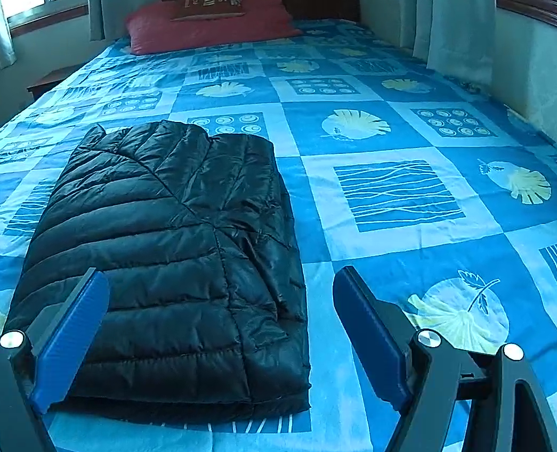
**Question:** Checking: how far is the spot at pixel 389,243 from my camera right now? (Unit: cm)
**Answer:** Around 37.1cm

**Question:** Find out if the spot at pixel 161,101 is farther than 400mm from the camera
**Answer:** Yes

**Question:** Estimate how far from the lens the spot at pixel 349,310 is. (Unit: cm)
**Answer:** Around 10.6cm

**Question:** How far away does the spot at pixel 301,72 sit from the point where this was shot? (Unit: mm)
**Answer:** Around 863mm

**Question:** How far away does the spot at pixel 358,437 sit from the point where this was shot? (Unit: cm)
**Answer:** Around 21.1cm

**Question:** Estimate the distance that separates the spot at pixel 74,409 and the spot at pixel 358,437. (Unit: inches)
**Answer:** Around 8.8in

